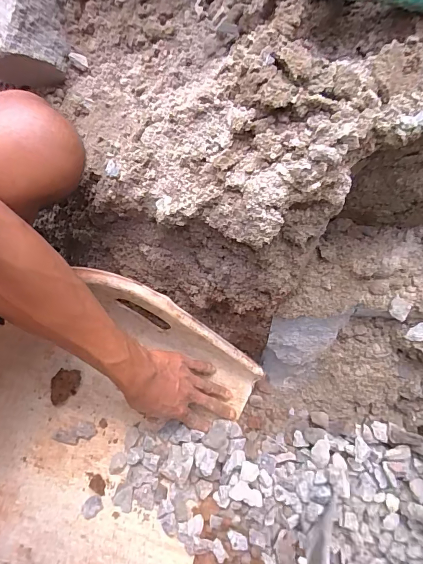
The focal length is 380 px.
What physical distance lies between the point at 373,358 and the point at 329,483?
0.18m

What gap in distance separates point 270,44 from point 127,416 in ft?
1.64

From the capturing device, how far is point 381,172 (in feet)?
1.29

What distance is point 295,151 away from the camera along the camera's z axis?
1.057 ft

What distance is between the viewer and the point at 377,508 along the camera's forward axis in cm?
55.4

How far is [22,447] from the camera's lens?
1.720 feet

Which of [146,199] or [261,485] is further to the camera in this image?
[261,485]

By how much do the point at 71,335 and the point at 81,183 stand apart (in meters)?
0.19

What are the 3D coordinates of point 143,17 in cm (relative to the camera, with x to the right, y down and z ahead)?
(-8.5, -33.0, 45.0)

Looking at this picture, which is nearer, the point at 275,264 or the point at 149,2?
the point at 275,264

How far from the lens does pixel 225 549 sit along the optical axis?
0.51 m

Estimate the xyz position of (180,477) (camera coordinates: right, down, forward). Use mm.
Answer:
(-43, 257, 521)

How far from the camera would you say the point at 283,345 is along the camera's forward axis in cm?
51.9

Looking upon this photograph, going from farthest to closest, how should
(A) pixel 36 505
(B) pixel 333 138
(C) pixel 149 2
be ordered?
(A) pixel 36 505
(C) pixel 149 2
(B) pixel 333 138

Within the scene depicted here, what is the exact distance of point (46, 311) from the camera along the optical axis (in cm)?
33.6

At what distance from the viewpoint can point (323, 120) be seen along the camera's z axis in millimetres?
316

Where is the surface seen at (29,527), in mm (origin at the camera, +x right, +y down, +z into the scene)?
(-228, 303, 481)

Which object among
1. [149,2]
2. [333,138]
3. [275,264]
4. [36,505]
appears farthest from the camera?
[36,505]

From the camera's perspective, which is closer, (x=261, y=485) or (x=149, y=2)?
(x=149, y=2)

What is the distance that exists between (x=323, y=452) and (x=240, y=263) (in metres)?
0.32

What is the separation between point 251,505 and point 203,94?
1.683 ft

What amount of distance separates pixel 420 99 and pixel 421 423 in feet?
1.33

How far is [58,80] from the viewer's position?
18.67 inches
